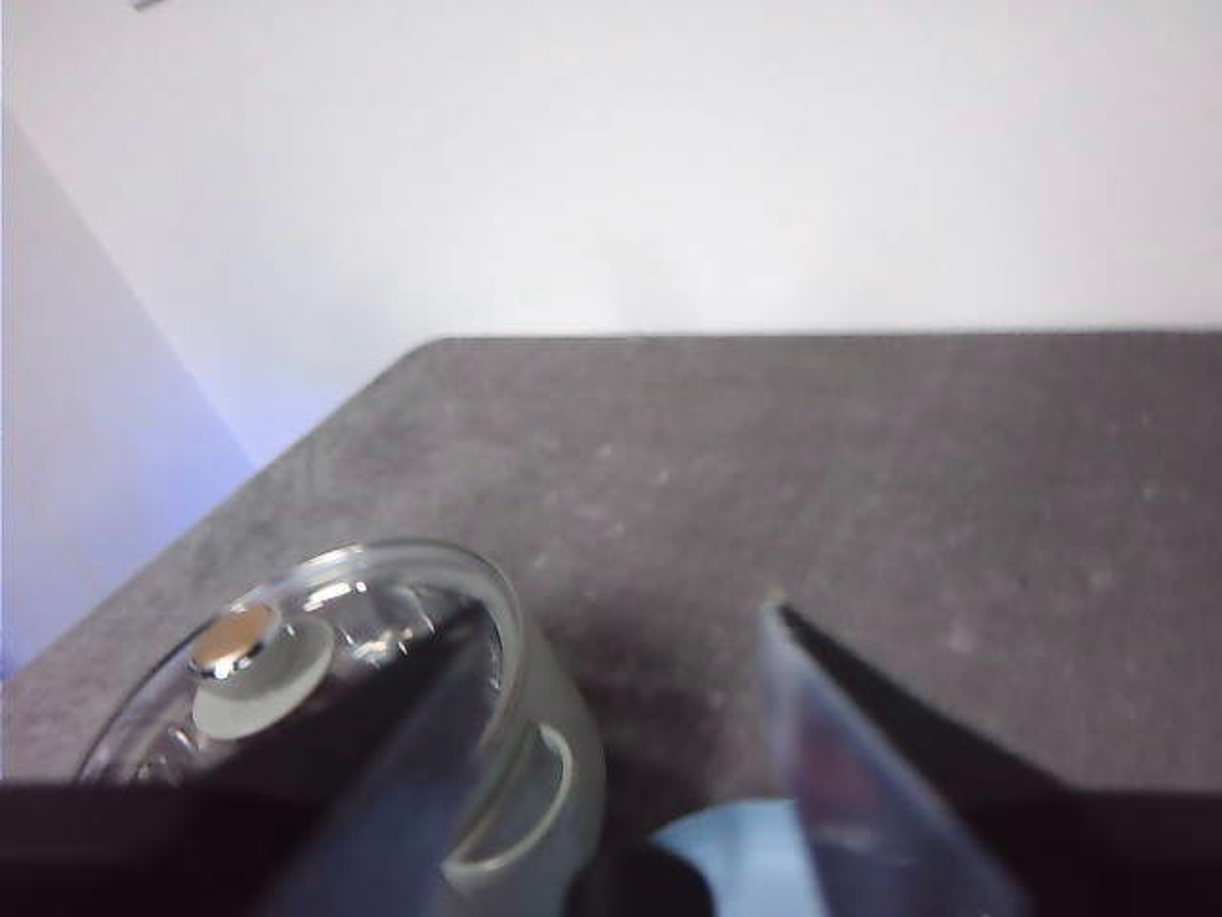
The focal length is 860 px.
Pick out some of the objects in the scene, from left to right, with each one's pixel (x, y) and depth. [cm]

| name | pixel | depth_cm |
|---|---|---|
| silver pot with lid | [294, 644] | 40.2 |
| light blue plate | [751, 854] | 42.0 |

